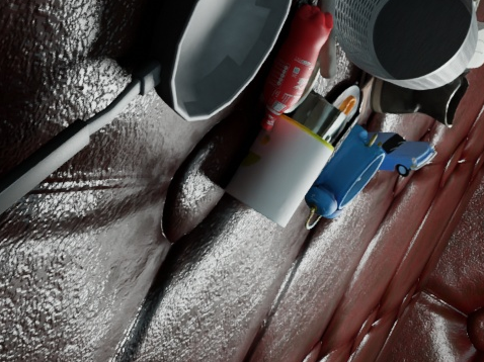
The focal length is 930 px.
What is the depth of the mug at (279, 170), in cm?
104.4
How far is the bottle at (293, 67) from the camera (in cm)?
98.7
